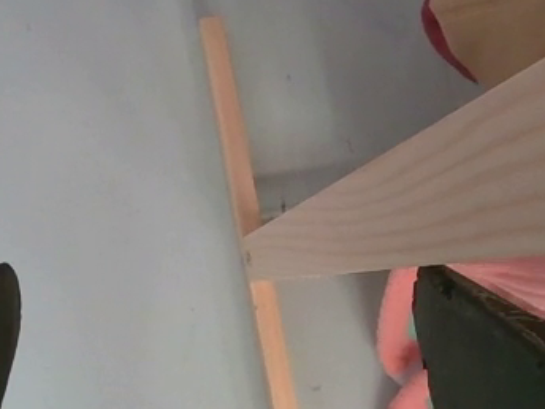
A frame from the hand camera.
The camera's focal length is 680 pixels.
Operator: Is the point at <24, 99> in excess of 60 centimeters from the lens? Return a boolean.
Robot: False
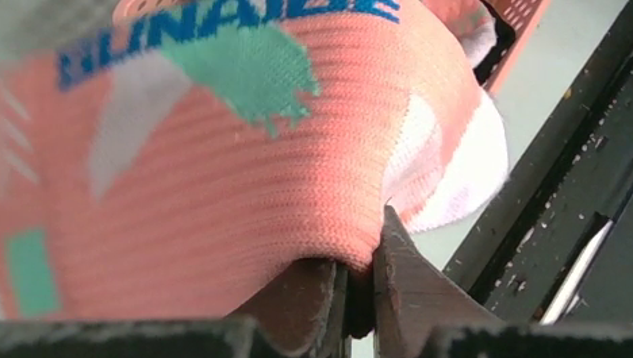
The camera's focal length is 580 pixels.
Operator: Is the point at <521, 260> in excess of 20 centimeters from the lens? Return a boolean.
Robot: True
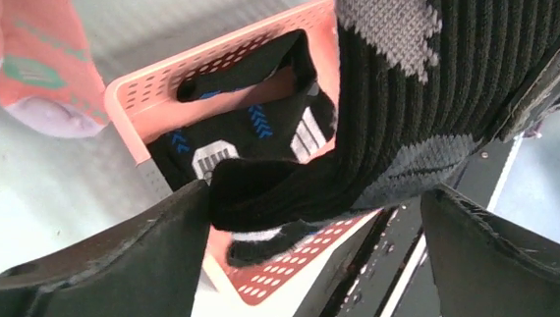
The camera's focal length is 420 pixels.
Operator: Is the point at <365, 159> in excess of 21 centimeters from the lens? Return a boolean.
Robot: False
